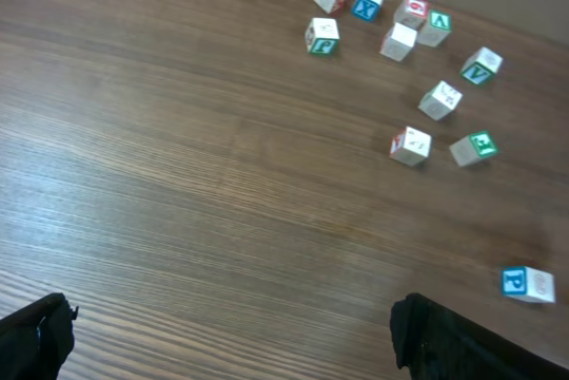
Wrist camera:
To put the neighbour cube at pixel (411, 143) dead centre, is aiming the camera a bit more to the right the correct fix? yes
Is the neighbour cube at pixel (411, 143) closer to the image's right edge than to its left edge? yes
